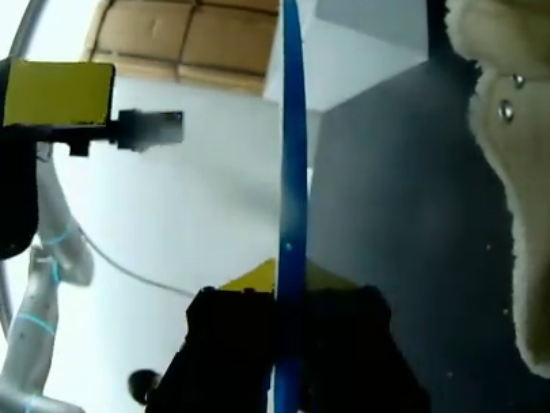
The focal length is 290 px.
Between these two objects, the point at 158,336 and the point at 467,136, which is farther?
the point at 158,336

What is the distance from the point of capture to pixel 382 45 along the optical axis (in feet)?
0.846

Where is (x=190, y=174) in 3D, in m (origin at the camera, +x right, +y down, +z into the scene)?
(-0.434, -0.155, 1.436)

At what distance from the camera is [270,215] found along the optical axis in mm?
1540

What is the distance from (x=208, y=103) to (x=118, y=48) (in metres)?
0.582

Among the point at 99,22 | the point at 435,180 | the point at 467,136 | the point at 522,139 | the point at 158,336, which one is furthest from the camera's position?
the point at 158,336

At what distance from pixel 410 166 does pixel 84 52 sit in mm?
1586

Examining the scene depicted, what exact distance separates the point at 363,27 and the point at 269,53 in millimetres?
1140

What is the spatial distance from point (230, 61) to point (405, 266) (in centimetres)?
125.4

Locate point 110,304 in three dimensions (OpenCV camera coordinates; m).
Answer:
(-0.937, 0.601, 1.401)

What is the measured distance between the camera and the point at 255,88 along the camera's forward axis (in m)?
1.297

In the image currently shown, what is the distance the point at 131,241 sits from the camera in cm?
144.2

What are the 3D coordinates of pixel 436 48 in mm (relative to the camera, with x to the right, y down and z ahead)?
(175, -165, 240)

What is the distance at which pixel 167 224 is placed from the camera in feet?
4.776

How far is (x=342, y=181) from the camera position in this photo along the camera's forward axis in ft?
1.557

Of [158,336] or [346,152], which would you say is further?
[158,336]

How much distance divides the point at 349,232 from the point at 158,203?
1.242 metres

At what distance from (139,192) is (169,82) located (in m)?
0.602

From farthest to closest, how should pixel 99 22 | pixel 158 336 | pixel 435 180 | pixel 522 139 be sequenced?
pixel 158 336 > pixel 99 22 > pixel 435 180 > pixel 522 139

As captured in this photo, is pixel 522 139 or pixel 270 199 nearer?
pixel 522 139

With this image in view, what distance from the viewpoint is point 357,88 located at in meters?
0.417

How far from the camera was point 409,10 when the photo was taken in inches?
9.68

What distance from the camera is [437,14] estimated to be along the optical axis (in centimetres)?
23.1
